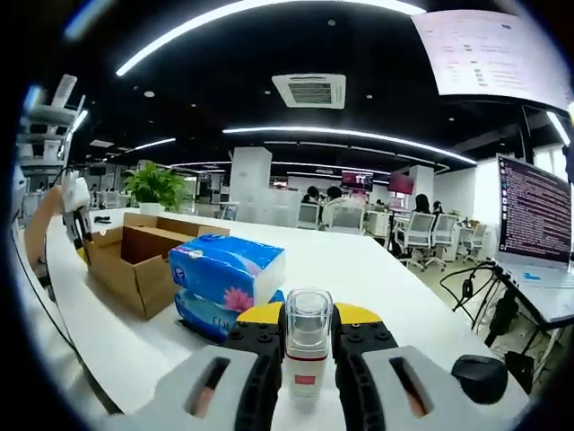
Q1. Which has the lower depth value, the spot at pixel (x=172, y=281) or the spot at pixel (x=352, y=154)?
A1. Of the spot at pixel (x=172, y=281) and the spot at pixel (x=352, y=154), the one in front from the camera's view is the spot at pixel (x=172, y=281).

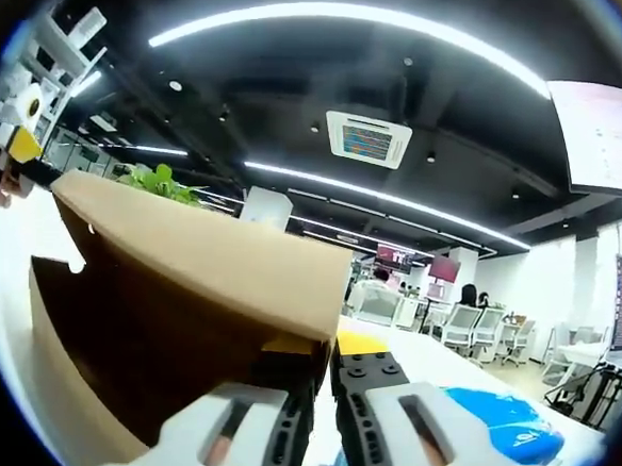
Q2. Which has the lower depth value, the spot at pixel (x=403, y=69) or the spot at pixel (x=498, y=276)?
A2. Of the spot at pixel (x=403, y=69) and the spot at pixel (x=498, y=276), the one in front from the camera's view is the spot at pixel (x=403, y=69).

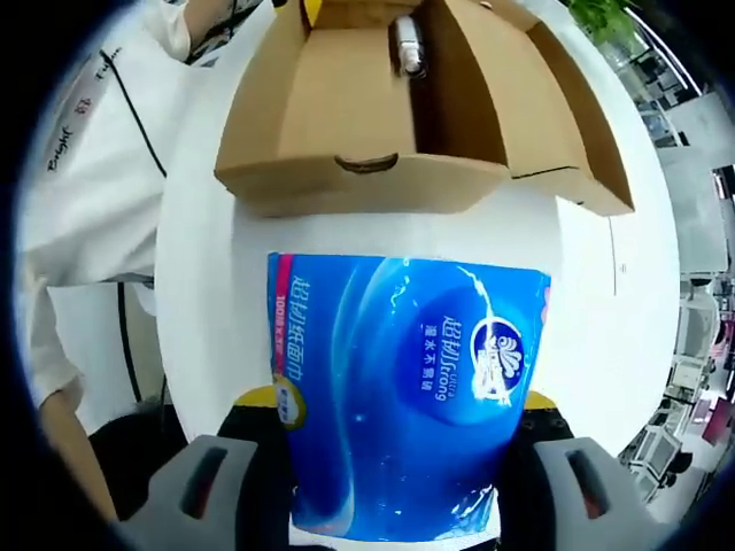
Q3. Which has the lower depth value, the spot at pixel (x=380, y=303) or the spot at pixel (x=237, y=383)?
A3. Of the spot at pixel (x=380, y=303) and the spot at pixel (x=237, y=383), the one in front from the camera's view is the spot at pixel (x=380, y=303).

